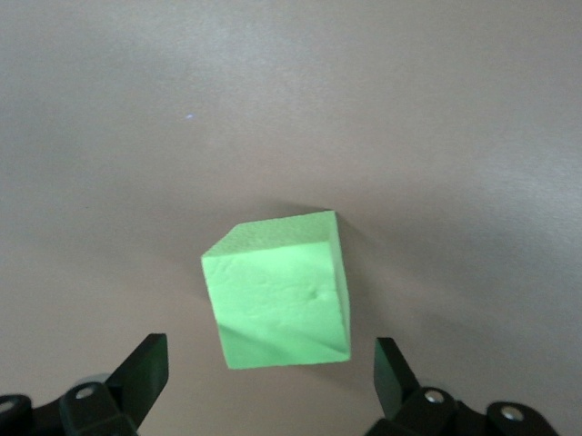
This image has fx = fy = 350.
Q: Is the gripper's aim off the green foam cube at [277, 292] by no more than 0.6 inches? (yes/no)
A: No
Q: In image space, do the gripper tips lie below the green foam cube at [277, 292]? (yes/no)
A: Yes
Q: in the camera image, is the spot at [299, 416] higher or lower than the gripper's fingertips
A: Lower
